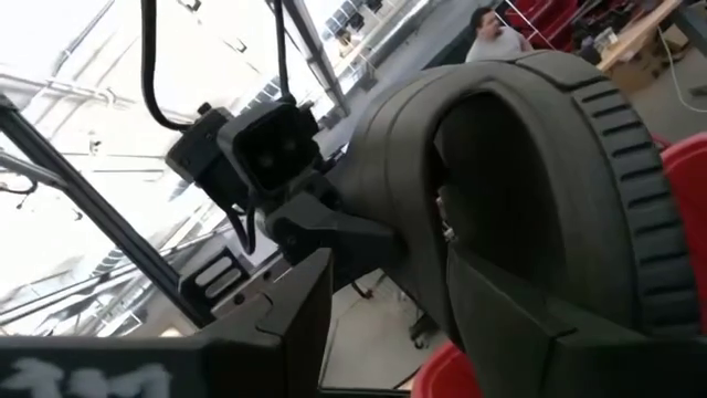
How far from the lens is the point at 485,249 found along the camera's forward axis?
159 mm

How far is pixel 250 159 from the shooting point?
0.735 ft

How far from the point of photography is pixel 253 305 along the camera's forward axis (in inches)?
2.68

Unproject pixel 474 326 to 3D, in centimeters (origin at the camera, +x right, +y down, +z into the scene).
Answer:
(2.9, 3.0, 8.6)

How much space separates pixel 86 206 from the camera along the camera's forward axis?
0.702 metres

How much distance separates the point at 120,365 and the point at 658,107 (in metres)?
4.148

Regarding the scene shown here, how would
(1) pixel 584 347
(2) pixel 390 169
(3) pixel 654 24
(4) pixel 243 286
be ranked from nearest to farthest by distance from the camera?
(1) pixel 584 347, (2) pixel 390 169, (4) pixel 243 286, (3) pixel 654 24

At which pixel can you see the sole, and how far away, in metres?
(637, 182), 0.095 metres

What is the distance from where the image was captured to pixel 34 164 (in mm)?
702

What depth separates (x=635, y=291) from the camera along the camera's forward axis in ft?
0.305

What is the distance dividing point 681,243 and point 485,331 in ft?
0.193

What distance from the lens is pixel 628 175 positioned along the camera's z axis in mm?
97

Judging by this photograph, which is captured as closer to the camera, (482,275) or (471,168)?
(482,275)

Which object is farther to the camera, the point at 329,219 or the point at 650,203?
the point at 329,219

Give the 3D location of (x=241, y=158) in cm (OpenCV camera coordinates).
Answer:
(-7.0, -2.7, 22.2)

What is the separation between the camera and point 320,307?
0.277ft

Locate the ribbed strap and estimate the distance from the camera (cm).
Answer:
(619, 166), 9.7 cm

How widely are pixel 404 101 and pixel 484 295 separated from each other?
3.82 inches

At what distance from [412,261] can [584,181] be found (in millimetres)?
70
